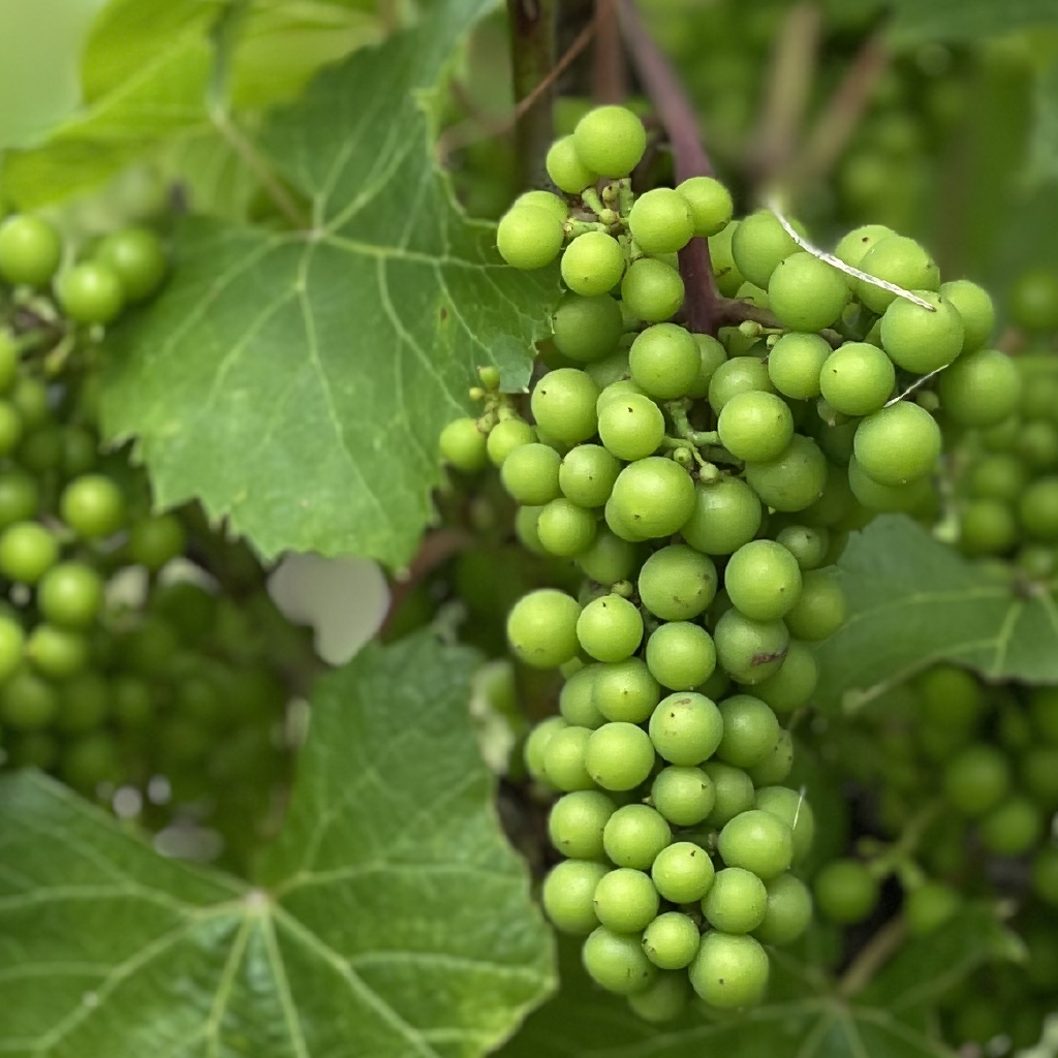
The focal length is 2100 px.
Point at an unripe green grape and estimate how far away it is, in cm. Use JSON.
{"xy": [897, 443], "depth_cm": 28.2}
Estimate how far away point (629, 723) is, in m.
0.298
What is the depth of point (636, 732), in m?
0.295
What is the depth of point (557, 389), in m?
0.302
